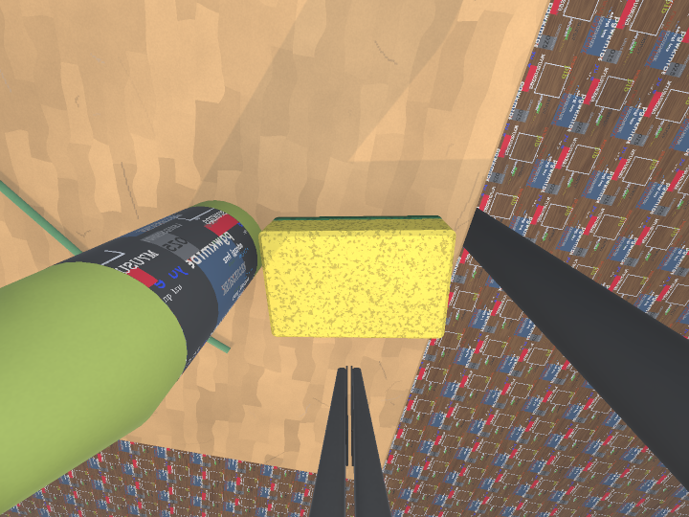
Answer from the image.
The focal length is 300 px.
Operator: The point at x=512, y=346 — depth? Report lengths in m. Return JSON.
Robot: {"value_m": 1.156}
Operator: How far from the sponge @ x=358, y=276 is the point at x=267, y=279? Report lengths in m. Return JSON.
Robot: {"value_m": 0.043}
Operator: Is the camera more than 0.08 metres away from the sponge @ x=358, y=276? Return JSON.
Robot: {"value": true}
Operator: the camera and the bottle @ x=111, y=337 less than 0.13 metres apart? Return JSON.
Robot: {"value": true}
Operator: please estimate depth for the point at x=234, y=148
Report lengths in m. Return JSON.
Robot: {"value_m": 0.150}
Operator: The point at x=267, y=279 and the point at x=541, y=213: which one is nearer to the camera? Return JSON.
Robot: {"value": "point at x=267, y=279"}
